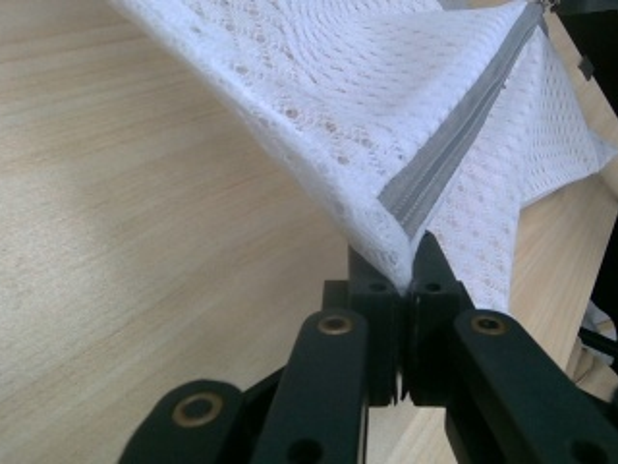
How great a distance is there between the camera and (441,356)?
0.07 metres

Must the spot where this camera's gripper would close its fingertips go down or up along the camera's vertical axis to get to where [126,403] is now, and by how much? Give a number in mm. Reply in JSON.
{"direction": "down", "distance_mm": 34}

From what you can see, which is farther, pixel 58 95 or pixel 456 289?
pixel 58 95

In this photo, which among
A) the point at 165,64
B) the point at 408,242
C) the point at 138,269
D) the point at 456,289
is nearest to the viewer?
the point at 456,289

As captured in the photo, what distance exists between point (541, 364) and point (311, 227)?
0.10 meters

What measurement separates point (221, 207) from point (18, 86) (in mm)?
60

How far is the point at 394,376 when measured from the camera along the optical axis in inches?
3.12

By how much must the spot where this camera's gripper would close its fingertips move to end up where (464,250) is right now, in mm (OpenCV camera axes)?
(51, 1, 74)

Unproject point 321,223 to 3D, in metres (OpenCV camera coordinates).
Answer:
(0.005, -0.003, 0.157)

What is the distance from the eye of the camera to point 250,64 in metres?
0.14

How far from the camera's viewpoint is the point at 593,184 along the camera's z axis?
33.9 centimetres

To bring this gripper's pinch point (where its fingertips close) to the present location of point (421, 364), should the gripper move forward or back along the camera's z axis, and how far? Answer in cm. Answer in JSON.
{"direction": "back", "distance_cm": 3.6}

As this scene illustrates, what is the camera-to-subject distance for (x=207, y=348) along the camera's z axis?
0.12 meters

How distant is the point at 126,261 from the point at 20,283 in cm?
2.3

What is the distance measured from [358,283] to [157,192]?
0.07 meters

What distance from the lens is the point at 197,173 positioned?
135mm

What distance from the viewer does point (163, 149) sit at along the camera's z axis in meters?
0.13

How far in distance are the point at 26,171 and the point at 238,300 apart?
0.06m

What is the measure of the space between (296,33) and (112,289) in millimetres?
117

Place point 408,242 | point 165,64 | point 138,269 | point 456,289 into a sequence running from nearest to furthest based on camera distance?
1. point 456,289
2. point 408,242
3. point 138,269
4. point 165,64

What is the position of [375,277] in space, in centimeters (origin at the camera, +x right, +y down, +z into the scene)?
(1.4, 0.9, 8.5)

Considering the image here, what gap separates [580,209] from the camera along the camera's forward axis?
0.998ft

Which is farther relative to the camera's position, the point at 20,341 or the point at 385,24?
the point at 385,24

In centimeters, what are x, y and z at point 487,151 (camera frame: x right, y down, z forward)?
(9.2, -4.1, 20.8)

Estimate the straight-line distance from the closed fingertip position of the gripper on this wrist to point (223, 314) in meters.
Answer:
0.05

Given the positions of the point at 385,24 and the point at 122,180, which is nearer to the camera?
the point at 122,180

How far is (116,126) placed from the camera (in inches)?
4.95
